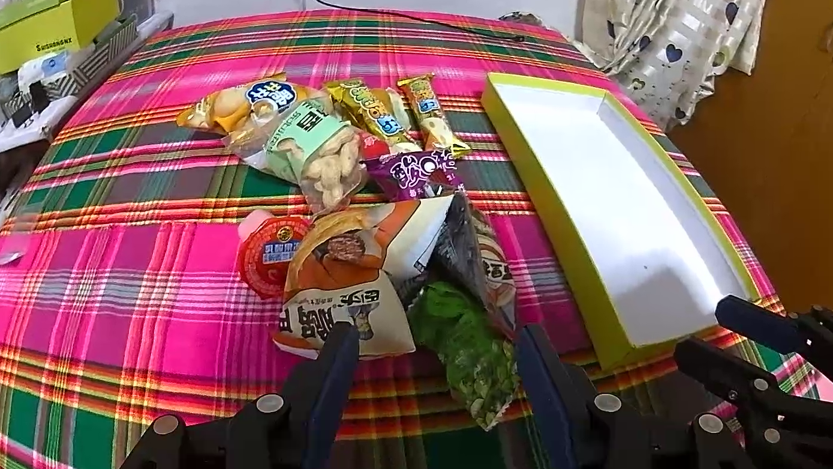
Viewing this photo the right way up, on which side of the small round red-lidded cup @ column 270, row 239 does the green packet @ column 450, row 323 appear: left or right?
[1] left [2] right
2
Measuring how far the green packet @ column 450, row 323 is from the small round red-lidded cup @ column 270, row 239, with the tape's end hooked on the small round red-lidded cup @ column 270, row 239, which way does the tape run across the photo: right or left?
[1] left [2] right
2
